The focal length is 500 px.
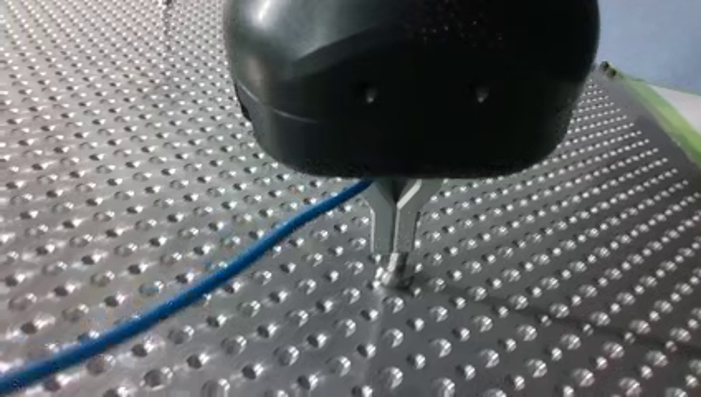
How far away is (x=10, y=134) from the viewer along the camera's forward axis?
0.283 m

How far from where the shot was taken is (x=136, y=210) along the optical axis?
24.9cm

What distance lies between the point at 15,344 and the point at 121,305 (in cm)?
3.6

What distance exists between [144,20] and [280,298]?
0.403 m

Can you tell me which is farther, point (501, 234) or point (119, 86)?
point (119, 86)

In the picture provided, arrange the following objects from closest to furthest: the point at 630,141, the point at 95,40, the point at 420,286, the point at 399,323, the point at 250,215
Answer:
1. the point at 399,323
2. the point at 420,286
3. the point at 250,215
4. the point at 95,40
5. the point at 630,141

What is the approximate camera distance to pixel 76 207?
24.1cm

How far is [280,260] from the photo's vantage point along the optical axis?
0.235 metres

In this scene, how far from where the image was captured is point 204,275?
217 mm

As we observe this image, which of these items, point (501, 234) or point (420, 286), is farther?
point (501, 234)

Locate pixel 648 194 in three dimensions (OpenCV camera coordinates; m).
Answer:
(0.216, -0.015, 0.372)

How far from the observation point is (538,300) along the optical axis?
0.245m

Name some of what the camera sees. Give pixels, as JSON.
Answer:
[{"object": "blue cable", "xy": [205, 286]}]

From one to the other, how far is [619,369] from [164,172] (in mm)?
247

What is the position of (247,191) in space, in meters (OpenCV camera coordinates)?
(-0.061, -0.013, 0.279)

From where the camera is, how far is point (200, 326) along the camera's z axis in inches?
7.63

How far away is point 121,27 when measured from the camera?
47.0 centimetres

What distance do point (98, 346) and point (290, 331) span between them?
68mm
